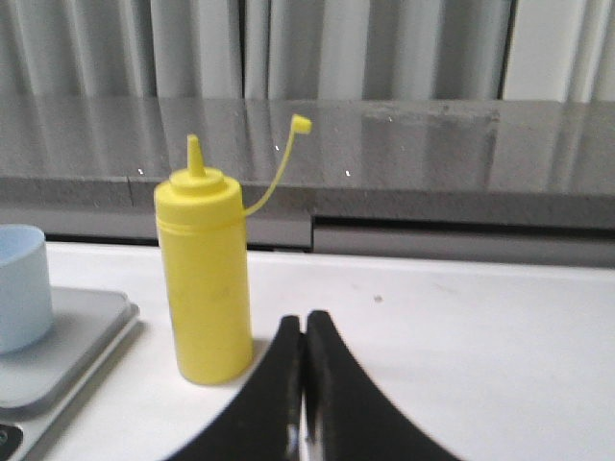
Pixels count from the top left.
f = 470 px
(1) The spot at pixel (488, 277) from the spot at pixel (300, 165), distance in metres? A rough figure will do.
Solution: Around 0.27 meters.
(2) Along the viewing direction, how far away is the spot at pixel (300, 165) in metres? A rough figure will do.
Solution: Around 0.62 meters.
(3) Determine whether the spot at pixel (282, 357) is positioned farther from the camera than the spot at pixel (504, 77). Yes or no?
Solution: No.
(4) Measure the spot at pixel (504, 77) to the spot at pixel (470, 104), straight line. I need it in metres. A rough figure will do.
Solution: Around 0.14 meters.
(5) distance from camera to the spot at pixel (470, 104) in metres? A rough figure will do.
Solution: Around 1.01 meters.
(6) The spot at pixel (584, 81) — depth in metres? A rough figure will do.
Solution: Around 1.01 meters.
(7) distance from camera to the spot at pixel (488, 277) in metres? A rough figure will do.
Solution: Around 0.53 meters.
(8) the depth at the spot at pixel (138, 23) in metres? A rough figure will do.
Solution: Around 1.12 meters.
